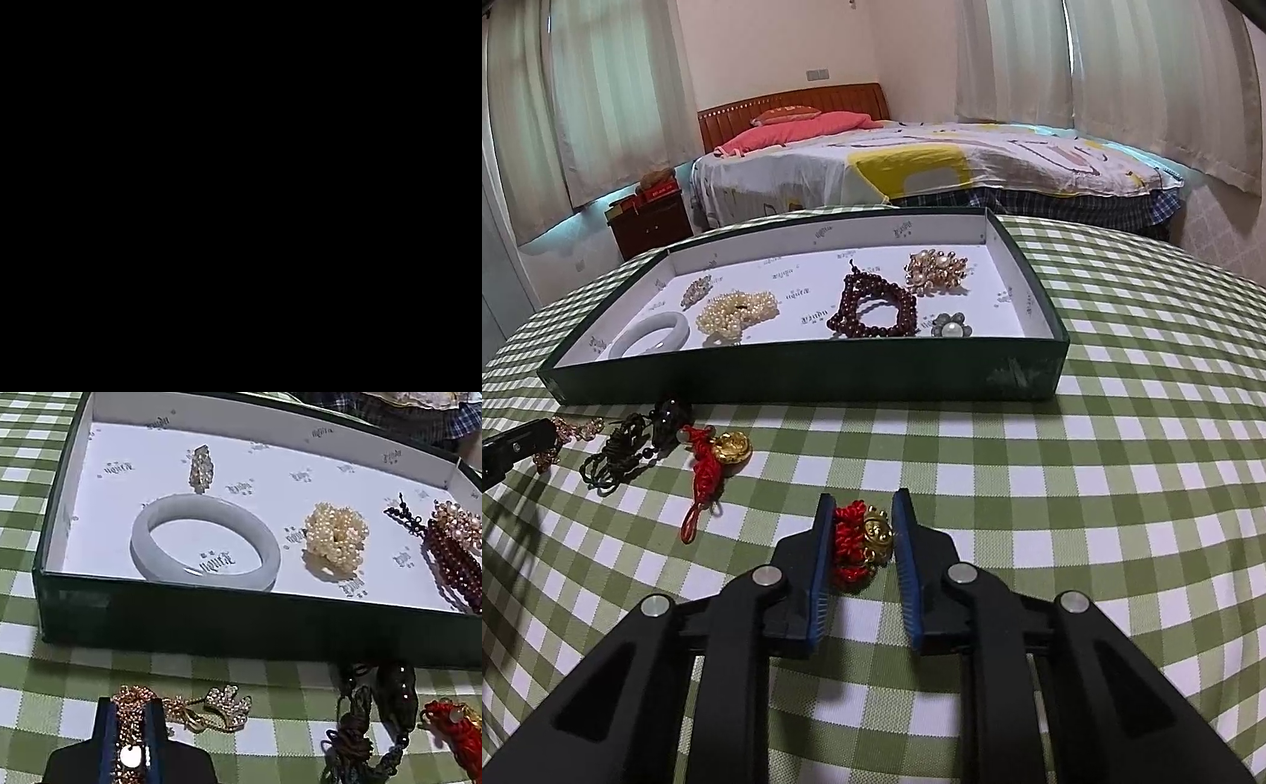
In camera coordinates, the sparkly charm @ (227, 704) has a depth of 148 mm.
The estimated depth of the green box tray @ (273, 637) from the camera is 156 mm.
Going straight from the sparkly charm @ (227, 704) to the green box tray @ (273, 637) covers 29 mm.
In this image, the depth of the spot at (287, 440) is roughly 324 mm.
Between the spot at (436, 431) and the spot at (0, 541), the one that comes first in depth is the spot at (0, 541).
In terms of distance to the camera, between the spot at (181, 415) and the spot at (398, 714) the larger belongs to the spot at (181, 415).
